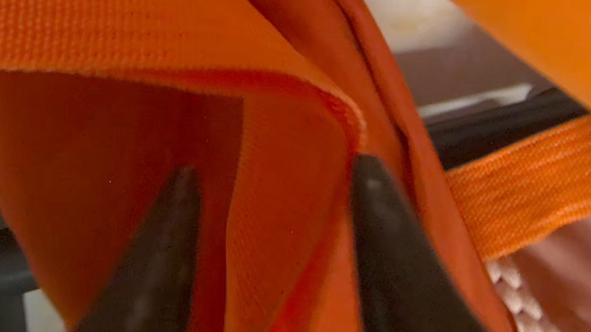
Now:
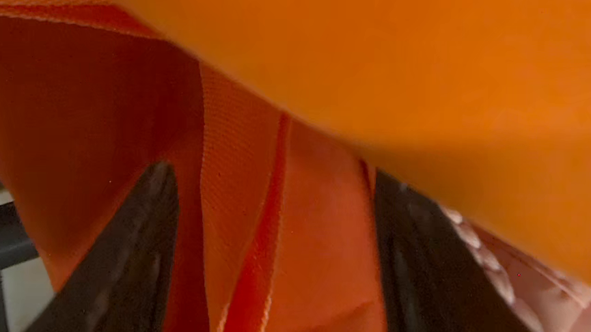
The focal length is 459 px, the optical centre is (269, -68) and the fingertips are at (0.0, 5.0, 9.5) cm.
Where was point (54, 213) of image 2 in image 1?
[71, 269]
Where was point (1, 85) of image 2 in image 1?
[16, 121]
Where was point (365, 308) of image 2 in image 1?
out of view
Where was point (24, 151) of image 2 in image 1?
[38, 200]
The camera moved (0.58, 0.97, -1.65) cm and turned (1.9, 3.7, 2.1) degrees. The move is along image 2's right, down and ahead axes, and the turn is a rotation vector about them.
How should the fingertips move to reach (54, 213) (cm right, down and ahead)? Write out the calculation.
Same point in image 1: (71, 269)
Lens distortion: small
With the camera's turn undone = (71, 269) rotated by (-1.9, -3.7, -2.1) degrees = (43, 312)
Shift in y = 312 - 213 = 99 px
Pixels from centre = 312 - (-68) = 380 px
Depth = (focal length * move down - pixels from centre * move ahead) / shift = (459 * 0.97 - 380 * (-1.65)) / 99 = (445.23 - (-627)) / 99 = 1072.23 / 99 = 10.8 cm
Right of the camera ≈ -5.1 cm
Down from the camera ≈ 6.2 cm
Offset = (right, down, depth) - fingertips = (-5.1, 6.2, 10.8) - (0.0, 5.0, 9.5) = (-5.1, 1.2, 1.3) cm
Between the fingers? no
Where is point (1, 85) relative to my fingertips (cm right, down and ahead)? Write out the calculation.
Same point in image 1: (16, 121)
Lens distortion: small
With the camera's turn undone = (16, 121) rotated by (-1.9, -3.7, -2.1) degrees = (-20, 157)
Shift in y = 157 - 85 = 72 px
Pixels from centre = 157 - (-68) = 225 px
Depth = (focal length * move down - pixels from centre * move ahead) / shift = (459 * 0.97 - 225 * (-1.65)) / 72 = (445.23 - (-371.25)) / 72 = 816.48 / 72 = 11.3 cm
Right of the camera ≈ -6.6 cm
Down from the camera ≈ 3.6 cm
Offset = (right, down, depth) - fingertips = (-6.6, 3.6, 11.3) - (0.0, 5.0, 9.5) = (-6.6, -1.4, 1.8) cm
Between the fingers? no
